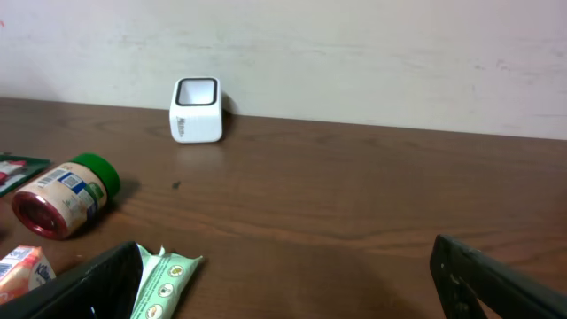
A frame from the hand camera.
[request] Viewed upside down, would the white barcode scanner look lower in the photo than the green packet at <168, 268>?
[reply] yes
[request] Is a right pan the correct fix for the white barcode scanner being off-centre?
[reply] no
[request] For which would a laser rangefinder at the camera measure a shorter light flight time: the green packet at <168, 268> or the white barcode scanner?
[reply] the green packet
[request] Suppose two grippers wait at opposite side edges of the image. Which one, left or right, has the longer reach to the white barcode scanner?
[reply] right
